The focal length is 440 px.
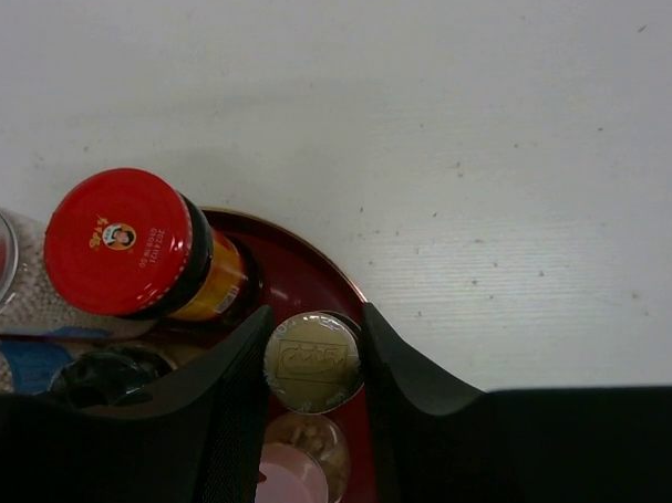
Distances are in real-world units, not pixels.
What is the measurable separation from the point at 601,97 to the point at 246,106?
0.27 meters

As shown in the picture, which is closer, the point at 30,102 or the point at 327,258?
the point at 327,258

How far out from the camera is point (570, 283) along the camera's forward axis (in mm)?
294

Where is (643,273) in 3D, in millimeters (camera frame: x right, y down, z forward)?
(207, 15, 291)

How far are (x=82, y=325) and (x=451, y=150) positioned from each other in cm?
26.9

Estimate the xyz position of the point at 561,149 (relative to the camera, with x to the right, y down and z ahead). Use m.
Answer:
(0.164, -0.074, 0.316)

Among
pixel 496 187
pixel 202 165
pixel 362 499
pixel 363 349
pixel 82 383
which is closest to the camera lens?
pixel 363 349

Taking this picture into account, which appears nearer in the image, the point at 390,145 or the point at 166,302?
the point at 166,302

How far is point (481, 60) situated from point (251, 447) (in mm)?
332

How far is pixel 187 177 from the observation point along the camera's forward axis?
341 millimetres

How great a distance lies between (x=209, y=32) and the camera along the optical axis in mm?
370

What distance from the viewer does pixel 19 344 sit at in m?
0.24

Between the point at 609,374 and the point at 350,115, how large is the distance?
256mm

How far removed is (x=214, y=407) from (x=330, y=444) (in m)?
0.22

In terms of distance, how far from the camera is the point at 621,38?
33.1 centimetres

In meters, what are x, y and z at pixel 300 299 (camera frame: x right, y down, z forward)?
(-0.025, 0.034, 0.308)

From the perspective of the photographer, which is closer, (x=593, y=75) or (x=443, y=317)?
(x=443, y=317)

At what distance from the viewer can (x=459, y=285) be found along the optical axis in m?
0.30

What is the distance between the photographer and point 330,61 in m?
0.35

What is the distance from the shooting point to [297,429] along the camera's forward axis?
284 millimetres

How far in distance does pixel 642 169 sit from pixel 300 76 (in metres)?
0.26

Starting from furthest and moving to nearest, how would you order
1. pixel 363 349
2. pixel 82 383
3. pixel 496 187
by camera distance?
pixel 496 187 > pixel 82 383 > pixel 363 349

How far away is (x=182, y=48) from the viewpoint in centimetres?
36.9
